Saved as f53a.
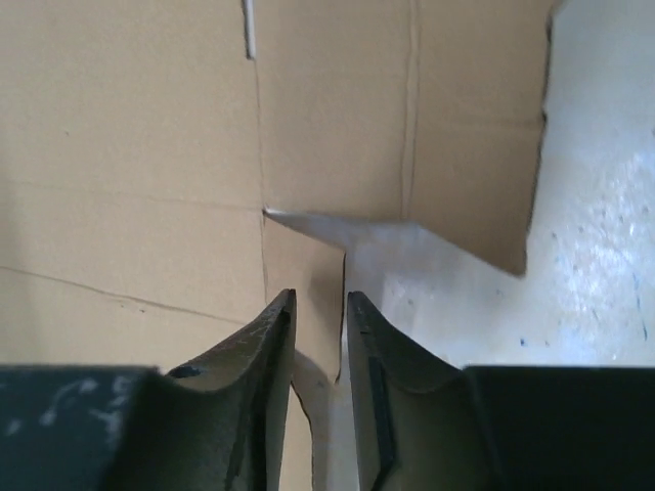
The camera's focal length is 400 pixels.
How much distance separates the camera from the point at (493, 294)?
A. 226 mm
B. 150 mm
B
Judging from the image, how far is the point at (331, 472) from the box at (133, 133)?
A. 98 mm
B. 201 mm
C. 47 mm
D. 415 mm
B
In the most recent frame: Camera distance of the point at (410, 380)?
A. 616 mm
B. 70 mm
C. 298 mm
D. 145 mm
B
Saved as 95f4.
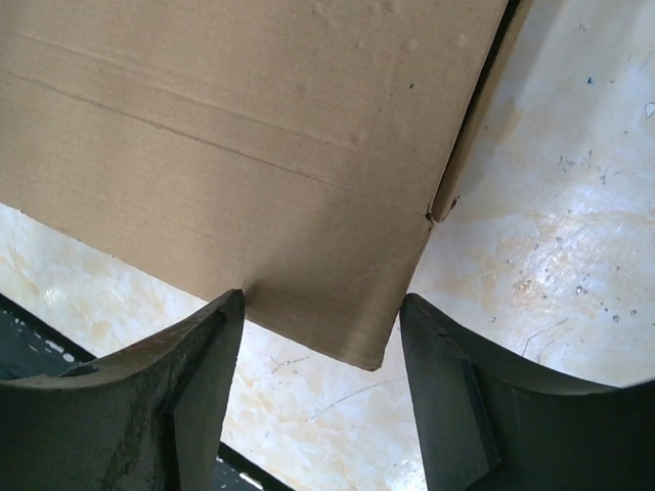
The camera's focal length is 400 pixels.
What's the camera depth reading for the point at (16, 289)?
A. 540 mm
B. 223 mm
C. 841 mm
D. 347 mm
D
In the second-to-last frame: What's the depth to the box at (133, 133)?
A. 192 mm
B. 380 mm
A
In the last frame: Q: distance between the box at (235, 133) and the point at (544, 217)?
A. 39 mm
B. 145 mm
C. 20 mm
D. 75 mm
B
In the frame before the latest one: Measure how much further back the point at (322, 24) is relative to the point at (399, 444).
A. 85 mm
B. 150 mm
A
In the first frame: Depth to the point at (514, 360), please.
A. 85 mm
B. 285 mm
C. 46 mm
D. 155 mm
D
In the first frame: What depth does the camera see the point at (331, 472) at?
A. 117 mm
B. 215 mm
B
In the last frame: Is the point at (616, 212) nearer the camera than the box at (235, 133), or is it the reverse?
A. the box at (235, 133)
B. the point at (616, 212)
A
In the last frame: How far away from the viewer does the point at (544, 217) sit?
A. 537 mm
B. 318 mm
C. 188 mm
C
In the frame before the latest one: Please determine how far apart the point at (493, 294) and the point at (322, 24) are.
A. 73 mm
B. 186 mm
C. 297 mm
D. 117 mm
D
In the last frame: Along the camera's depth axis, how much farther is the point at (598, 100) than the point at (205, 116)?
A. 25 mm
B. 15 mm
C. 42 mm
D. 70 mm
A
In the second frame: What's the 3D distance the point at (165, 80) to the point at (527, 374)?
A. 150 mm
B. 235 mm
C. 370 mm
A
